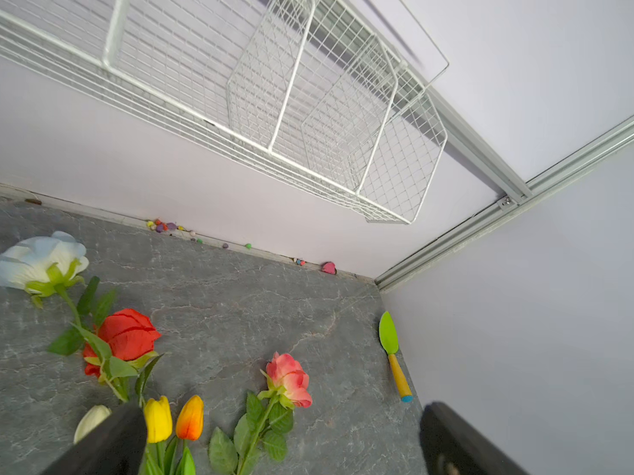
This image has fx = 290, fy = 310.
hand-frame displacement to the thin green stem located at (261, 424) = 2.3 cm left, 30.4 cm down, 20.5 cm forward
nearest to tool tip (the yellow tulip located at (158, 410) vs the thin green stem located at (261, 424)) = the yellow tulip
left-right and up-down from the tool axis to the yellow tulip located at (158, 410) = 13.8 cm left, 21.3 cm down
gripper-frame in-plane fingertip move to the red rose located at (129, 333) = 17.5 cm left, 14.5 cm down
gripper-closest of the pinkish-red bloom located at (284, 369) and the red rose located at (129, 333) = the red rose
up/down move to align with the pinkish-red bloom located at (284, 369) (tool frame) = 26.3 cm down
